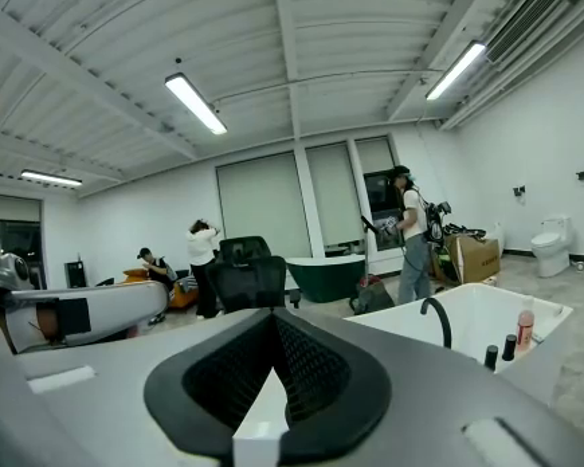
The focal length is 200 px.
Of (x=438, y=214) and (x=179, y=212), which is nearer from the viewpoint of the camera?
(x=438, y=214)

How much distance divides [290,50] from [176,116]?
1.698 metres

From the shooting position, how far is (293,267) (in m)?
2.959

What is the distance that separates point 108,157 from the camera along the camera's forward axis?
8.210ft

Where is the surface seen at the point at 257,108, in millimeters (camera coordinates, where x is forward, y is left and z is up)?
(2393, 458, 1701)

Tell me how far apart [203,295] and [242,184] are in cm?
200.5

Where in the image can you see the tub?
[475, 328]

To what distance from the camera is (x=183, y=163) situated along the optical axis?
10.465 ft

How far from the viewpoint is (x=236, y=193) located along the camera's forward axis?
11.596 ft

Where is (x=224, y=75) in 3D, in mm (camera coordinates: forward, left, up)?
(1653, 684, 1637)

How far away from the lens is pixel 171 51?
45.24 inches

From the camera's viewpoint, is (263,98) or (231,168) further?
(231,168)

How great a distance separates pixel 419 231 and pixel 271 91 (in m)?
2.261

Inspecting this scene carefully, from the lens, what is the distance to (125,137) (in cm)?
216.7

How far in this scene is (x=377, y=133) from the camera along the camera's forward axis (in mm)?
3273

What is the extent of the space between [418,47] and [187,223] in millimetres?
4309

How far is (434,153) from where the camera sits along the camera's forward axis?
10.366ft

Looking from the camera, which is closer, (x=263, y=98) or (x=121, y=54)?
(x=121, y=54)
